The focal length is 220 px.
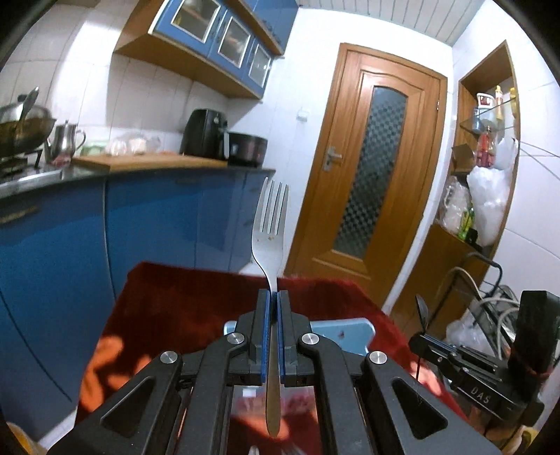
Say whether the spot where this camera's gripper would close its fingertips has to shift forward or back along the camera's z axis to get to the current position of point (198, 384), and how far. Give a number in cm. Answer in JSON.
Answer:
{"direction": "back", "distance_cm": 7.8}

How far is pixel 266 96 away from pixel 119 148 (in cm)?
120.5

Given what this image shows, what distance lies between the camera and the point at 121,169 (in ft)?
1.435

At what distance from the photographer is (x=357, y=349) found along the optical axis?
0.851 ft

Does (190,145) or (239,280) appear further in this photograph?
(190,145)

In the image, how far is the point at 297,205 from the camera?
1558 millimetres

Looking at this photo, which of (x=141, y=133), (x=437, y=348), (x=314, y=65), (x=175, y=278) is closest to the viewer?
(x=437, y=348)

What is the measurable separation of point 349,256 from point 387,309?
1.801ft

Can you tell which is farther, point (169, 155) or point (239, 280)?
point (169, 155)

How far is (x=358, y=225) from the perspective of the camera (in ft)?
4.788

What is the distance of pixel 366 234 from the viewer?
4.785 ft

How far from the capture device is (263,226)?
0.145 meters

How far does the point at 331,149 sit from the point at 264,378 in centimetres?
151.1

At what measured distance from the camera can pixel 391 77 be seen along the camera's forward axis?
104.8 cm

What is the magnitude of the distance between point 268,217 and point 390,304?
168.7 centimetres

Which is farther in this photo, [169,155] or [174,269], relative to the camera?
[169,155]

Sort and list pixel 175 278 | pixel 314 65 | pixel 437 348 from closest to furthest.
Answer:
1. pixel 437 348
2. pixel 175 278
3. pixel 314 65

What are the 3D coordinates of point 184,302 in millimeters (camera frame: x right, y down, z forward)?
(-166, 116, 361)

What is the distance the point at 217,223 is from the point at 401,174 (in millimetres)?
1229

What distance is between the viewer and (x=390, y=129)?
1192mm

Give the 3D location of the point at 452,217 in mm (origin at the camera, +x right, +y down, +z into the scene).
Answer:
(1036, -128, 947)

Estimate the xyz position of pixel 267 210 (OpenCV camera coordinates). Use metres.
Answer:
(-0.005, -0.020, 0.150)

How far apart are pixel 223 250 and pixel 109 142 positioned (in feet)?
2.855

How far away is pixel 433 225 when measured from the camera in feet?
3.648

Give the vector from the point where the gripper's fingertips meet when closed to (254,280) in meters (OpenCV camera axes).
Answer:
(-0.046, 0.059, 0.363)

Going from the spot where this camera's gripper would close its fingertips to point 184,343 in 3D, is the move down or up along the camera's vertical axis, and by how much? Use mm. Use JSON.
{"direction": "down", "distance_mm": 122}

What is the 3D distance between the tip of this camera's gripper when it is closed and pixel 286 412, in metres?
0.200
